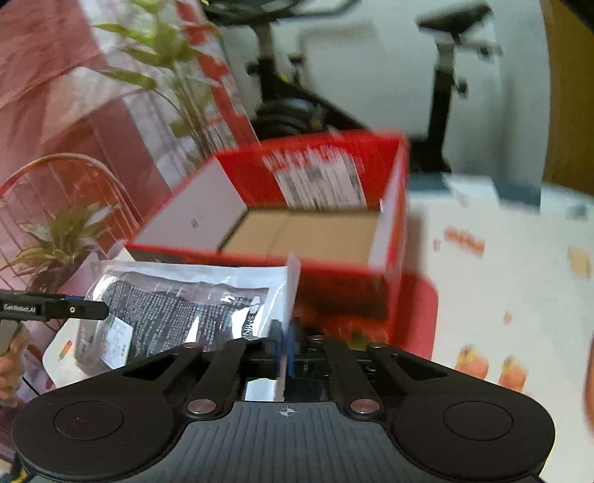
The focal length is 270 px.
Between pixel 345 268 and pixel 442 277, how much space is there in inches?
7.41

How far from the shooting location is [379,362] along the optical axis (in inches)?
3.05

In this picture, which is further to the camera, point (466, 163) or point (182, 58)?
point (466, 163)

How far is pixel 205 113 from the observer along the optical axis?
0.716 metres

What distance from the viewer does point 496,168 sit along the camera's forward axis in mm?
885

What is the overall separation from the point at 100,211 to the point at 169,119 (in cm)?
30.5

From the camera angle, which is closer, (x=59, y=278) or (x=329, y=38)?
(x=59, y=278)

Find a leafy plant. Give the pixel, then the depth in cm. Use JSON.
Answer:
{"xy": [163, 56], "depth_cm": 54.3}

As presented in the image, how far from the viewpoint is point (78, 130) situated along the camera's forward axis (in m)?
0.423

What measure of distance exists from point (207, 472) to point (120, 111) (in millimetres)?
707

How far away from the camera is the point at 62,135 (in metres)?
0.394

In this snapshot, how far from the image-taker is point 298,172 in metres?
0.398

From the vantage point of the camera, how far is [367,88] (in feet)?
3.073

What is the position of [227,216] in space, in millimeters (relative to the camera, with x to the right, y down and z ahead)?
(-98, -76, 470)

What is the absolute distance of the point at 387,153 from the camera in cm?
31.9

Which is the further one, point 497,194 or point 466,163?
point 466,163

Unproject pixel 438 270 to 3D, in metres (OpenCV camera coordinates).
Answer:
(0.191, 0.013, 0.305)

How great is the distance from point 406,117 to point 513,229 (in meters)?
0.855
